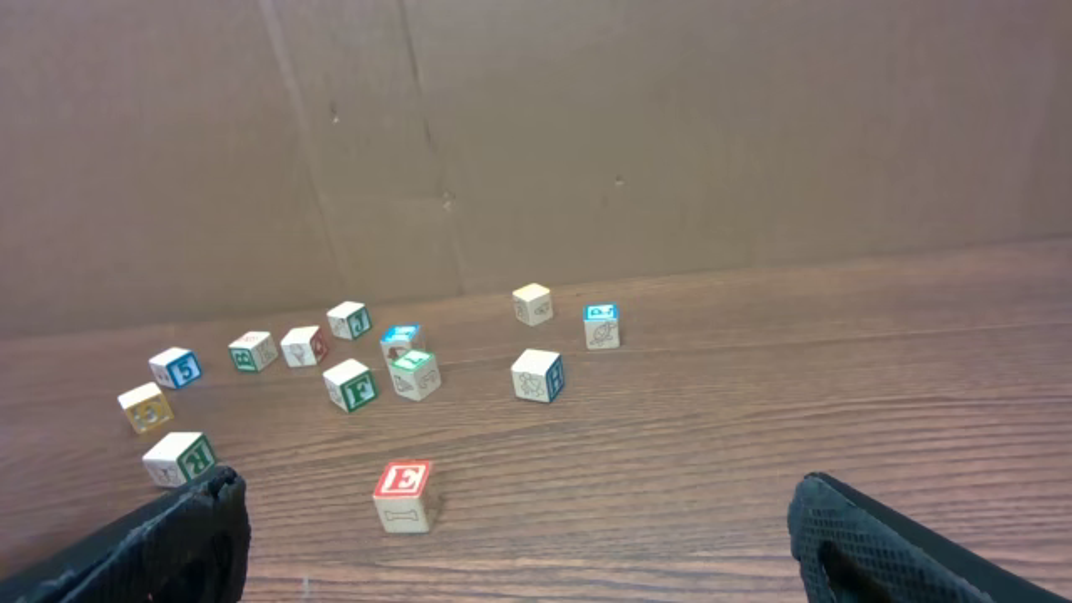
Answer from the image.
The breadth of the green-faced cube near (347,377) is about four centimetres.
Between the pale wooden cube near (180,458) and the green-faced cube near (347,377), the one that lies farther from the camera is the green-faced cube.
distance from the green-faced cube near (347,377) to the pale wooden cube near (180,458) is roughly thirteen centimetres
